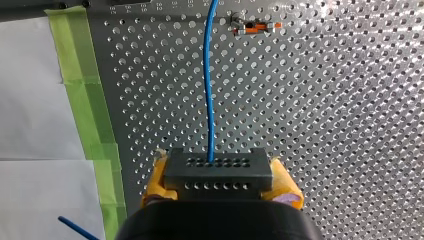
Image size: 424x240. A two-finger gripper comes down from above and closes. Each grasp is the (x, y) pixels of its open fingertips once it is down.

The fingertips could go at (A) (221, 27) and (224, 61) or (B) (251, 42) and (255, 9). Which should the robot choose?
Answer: B

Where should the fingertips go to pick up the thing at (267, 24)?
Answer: [[252, 7], [253, 43]]

